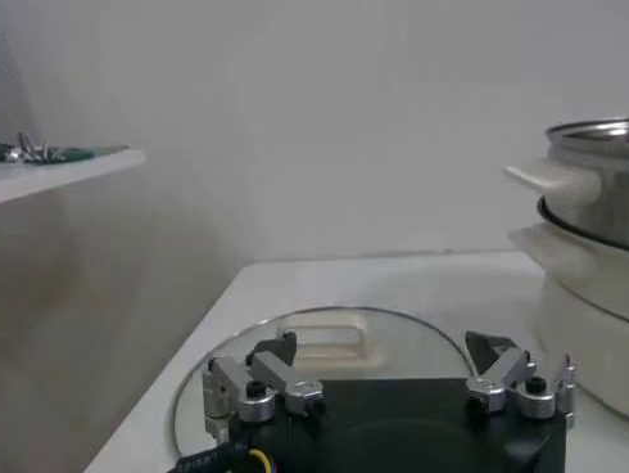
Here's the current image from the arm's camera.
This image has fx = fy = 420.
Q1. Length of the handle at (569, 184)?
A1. My estimate is 8.3 cm.

